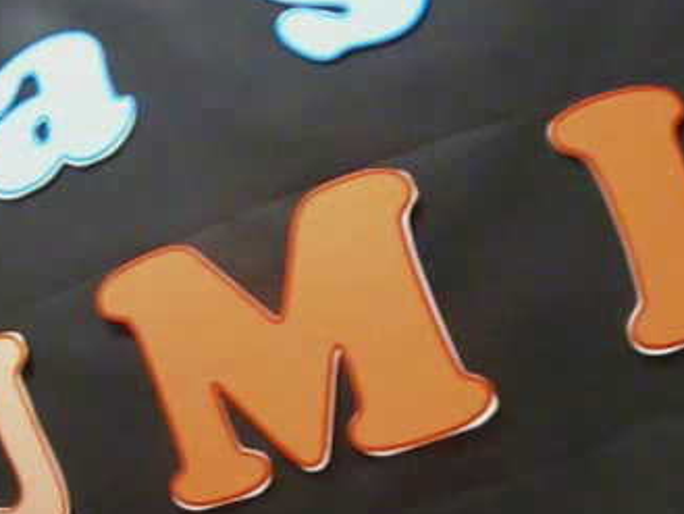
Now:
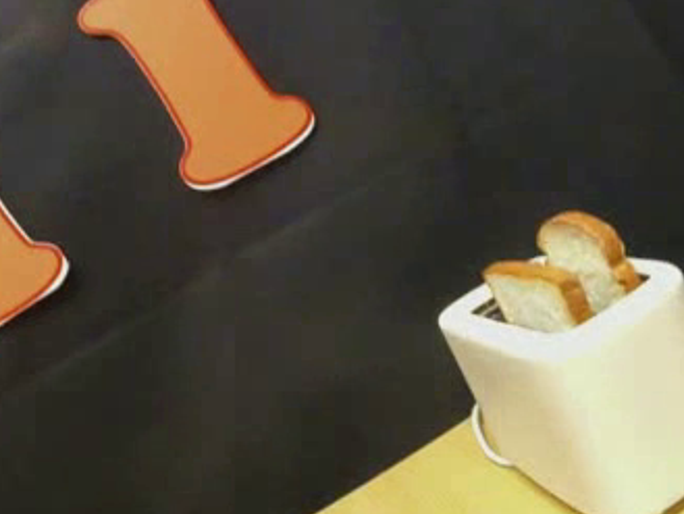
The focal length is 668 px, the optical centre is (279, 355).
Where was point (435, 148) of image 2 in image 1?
out of view
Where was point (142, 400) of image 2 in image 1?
out of view
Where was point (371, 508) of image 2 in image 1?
out of view
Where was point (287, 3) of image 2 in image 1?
out of view
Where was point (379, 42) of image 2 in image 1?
out of view
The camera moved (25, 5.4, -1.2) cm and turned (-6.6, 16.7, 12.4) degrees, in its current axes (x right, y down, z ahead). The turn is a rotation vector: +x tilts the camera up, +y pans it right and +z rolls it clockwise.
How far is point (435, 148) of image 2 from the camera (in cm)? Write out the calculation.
Match in image 1: out of view, so can't triangulate
Depth ~ 70.4 cm
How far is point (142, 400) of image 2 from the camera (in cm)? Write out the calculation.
Match in image 1: out of view, so can't triangulate
Depth ~ 72.6 cm
